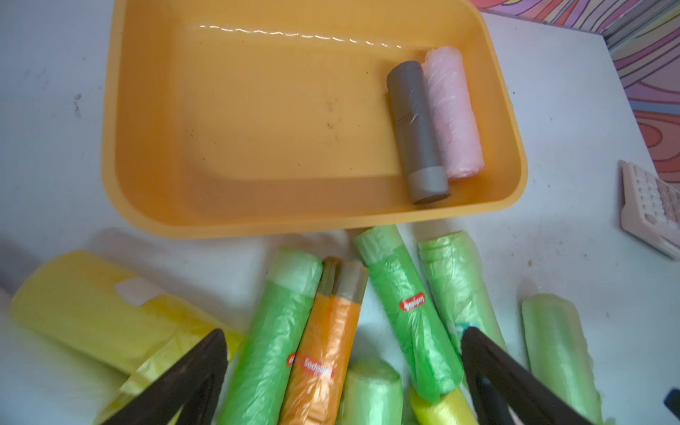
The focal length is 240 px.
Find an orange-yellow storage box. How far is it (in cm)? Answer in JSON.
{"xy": [257, 129], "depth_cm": 25.1}
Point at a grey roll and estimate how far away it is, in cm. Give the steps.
Position in the image: (415, 129)
Endpoints: (399, 64), (431, 202)
Span in pixels = √((431 - 399)² + (202 - 64)²) = 142 px
Physical span ≈ 15.1 cm
Distance from the camera = focal length · physical span / span in pixels = 240 · 15.1 / 142 = 25.5 cm
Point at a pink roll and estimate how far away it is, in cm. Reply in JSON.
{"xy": [455, 113], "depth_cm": 26.8}
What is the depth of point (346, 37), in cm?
29.4
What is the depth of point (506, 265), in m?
0.288
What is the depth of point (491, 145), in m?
0.265
